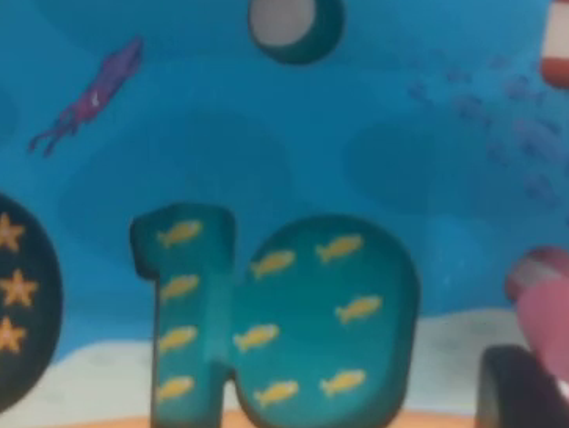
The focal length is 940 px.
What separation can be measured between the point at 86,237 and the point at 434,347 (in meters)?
0.054

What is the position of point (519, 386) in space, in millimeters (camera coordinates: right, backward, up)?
(25, -100, -18)

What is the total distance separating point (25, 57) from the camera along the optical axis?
0.129 m

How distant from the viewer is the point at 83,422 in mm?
147

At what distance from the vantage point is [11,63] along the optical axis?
0.130 metres

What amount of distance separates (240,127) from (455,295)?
40 millimetres

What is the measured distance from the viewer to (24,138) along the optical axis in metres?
0.133

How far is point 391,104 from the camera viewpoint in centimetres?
13.0

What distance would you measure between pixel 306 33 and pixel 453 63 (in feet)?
0.066

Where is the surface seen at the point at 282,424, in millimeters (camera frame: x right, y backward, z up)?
(0, -146, -33)

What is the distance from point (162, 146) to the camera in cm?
13.3

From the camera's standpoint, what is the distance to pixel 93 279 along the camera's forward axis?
0.458 ft

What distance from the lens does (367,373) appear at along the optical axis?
0.143 m

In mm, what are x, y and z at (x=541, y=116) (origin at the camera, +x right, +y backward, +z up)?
(35, -130, 13)

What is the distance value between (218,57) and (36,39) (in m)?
0.024

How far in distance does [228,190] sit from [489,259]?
0.039m

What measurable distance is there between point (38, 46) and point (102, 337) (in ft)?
0.144

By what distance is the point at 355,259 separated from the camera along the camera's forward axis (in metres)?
0.137
